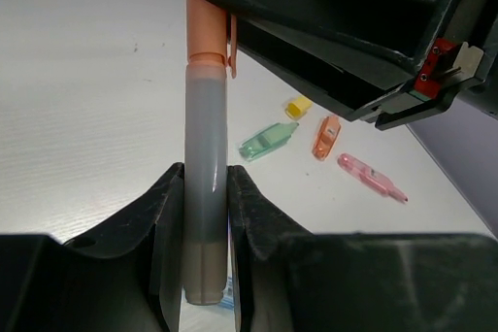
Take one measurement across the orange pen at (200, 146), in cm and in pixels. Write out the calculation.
Physical size: about 1.4 cm
Opposite edges: (184, 146), (226, 147)
Size in pixels = sqrt((226 - 184)^2 + (147 - 146)^2) = 42 px
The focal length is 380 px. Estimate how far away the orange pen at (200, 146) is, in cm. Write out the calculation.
Depth = focal length * physical size / size in pixels = 380 * 1.4 / 42 = 12.7 cm
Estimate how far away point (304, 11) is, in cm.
12.3
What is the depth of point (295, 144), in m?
0.507
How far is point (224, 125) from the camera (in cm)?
12.9
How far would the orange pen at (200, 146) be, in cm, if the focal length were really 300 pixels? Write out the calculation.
Depth = focal length * physical size / size in pixels = 300 * 1.4 / 42 = 10.0 cm
